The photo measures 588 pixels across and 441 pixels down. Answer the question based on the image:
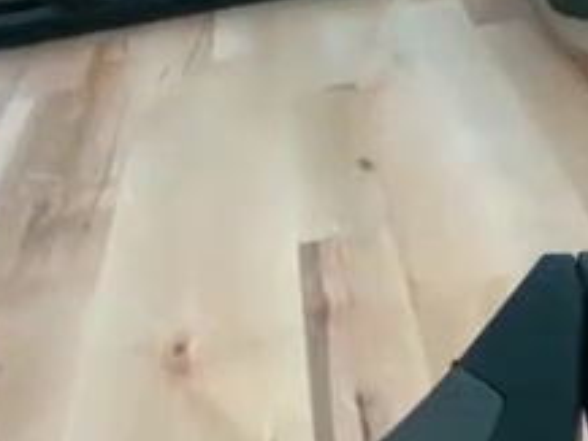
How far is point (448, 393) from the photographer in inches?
2.82

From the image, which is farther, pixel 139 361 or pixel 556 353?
pixel 139 361

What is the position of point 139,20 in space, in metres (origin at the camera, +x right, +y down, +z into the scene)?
(-0.113, -0.154, 0.696)

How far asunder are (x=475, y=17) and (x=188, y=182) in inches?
9.42

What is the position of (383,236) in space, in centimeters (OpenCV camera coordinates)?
(4.2, 0.7, 40.9)

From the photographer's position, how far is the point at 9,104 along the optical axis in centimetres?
61.6

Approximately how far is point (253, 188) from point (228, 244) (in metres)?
0.047

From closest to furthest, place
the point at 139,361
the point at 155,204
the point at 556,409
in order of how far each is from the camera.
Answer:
the point at 556,409 < the point at 139,361 < the point at 155,204

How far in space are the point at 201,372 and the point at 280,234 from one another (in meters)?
0.087

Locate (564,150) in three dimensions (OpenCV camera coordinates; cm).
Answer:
(13.8, -3.5, 43.3)

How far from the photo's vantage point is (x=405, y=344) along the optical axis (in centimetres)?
34.8

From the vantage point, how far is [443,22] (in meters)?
0.593

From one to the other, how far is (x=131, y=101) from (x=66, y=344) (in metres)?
0.226

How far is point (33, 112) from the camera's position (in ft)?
1.971

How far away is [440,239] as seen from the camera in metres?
0.397

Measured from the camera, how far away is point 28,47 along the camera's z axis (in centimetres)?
69.9

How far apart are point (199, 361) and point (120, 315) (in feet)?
0.176

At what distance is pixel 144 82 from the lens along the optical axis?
0.604 metres

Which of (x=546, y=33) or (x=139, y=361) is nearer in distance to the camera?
(x=139, y=361)

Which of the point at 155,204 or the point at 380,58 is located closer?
the point at 155,204

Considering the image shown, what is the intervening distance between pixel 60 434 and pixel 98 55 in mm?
366

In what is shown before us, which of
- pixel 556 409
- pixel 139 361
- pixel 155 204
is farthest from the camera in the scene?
pixel 155 204

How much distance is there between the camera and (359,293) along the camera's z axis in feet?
1.244
